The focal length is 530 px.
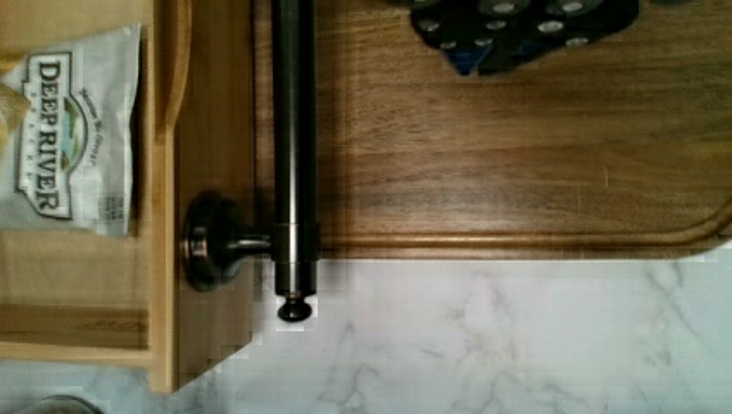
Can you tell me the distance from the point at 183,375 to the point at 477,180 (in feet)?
0.615

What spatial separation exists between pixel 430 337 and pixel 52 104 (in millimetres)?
267

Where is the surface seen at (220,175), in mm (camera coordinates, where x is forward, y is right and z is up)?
(288, -83, 14)

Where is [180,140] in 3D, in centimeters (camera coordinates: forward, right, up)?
(25.0, -9.1, 2.9)

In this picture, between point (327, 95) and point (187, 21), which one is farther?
point (327, 95)

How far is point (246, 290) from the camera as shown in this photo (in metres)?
0.323

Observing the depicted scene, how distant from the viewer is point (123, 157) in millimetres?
319

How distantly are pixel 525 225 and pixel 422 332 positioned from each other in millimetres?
92

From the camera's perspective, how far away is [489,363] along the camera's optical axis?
12.63 inches

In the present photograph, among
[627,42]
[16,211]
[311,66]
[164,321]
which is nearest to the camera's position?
[164,321]

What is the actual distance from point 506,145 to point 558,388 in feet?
0.476

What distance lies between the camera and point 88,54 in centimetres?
32.3

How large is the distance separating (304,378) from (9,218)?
0.207 metres

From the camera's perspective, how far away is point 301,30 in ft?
0.863

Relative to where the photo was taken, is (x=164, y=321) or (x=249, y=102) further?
(x=249, y=102)

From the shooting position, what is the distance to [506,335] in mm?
318

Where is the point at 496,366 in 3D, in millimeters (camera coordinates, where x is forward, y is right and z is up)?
(320, 73, -99)

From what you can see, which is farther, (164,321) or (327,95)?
(327,95)

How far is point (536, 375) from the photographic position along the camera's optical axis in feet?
1.033

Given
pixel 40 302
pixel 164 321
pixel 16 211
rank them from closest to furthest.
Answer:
pixel 164 321
pixel 16 211
pixel 40 302

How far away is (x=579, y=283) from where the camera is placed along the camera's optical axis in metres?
0.309

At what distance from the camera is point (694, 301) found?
29.4 cm

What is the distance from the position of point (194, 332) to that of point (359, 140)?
14.4 centimetres
